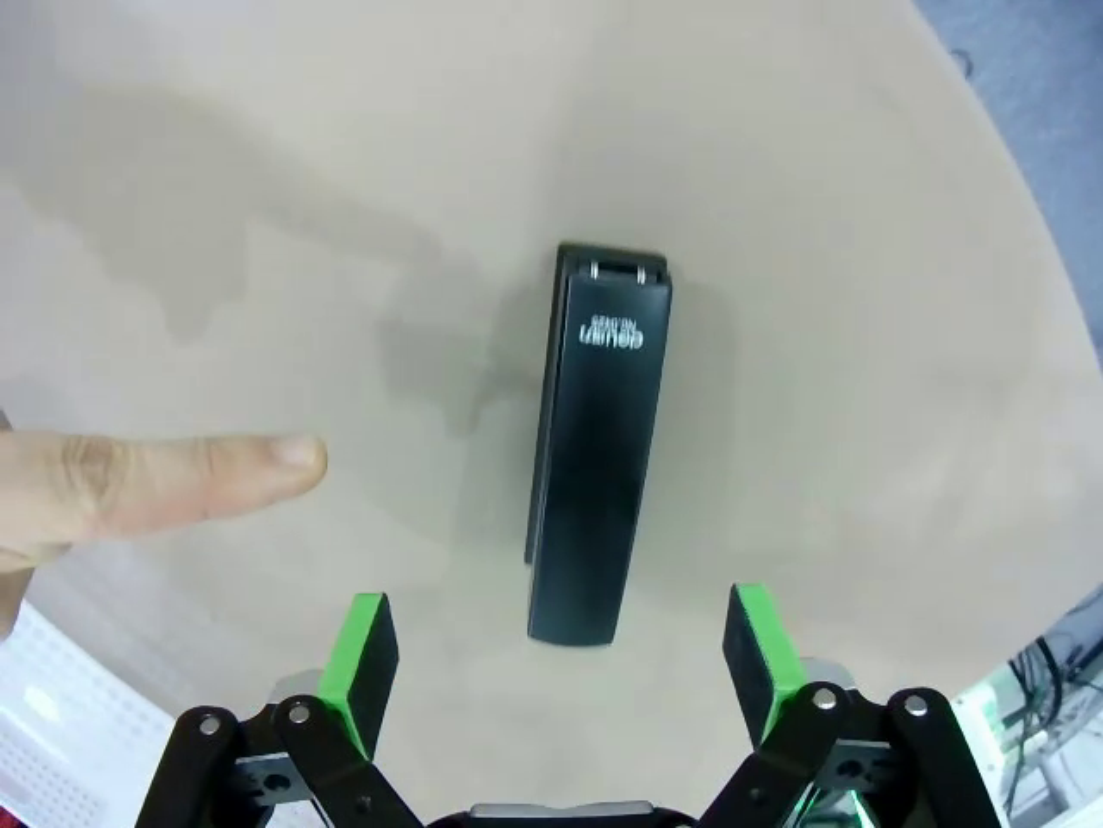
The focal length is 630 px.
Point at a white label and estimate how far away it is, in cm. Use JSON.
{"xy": [607, 332], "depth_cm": 15.9}
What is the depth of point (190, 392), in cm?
20.8
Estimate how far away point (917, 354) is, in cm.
19.5
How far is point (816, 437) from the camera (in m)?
0.211
